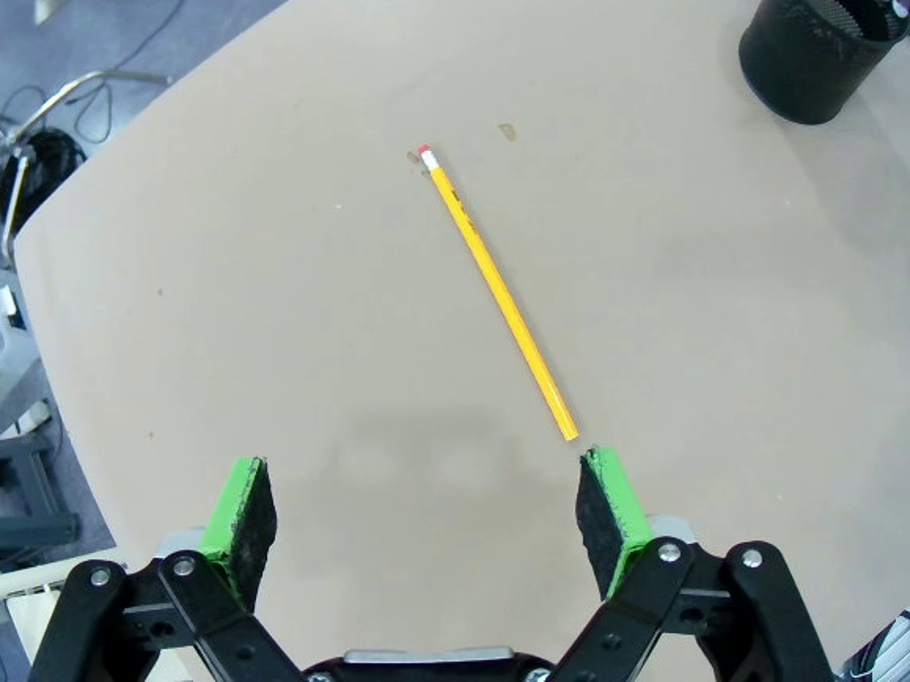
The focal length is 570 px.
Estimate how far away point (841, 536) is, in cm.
24.3
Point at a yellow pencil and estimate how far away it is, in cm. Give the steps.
Pixel: (440, 178)
Endpoints: (424, 145), (573, 438)
Apparent span = √((573 − 424)² + (438 − 145)²) = 329 px
Real span ≈ 18.5 cm
Depth = focal length × real span / apparent span = 570 × 18.5 / 329 = 32.1 cm
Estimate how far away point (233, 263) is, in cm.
35.1
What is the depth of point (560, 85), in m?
0.318
